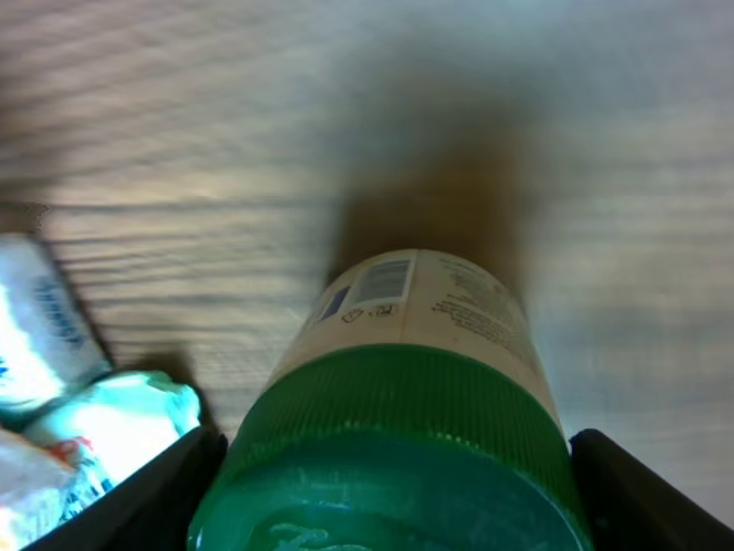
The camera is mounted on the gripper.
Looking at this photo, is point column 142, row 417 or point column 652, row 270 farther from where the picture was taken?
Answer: point column 142, row 417
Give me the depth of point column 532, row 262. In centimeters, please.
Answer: 14.0 centimeters
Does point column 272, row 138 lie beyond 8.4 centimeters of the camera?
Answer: yep
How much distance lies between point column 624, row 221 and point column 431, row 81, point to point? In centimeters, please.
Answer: 6.5 centimeters
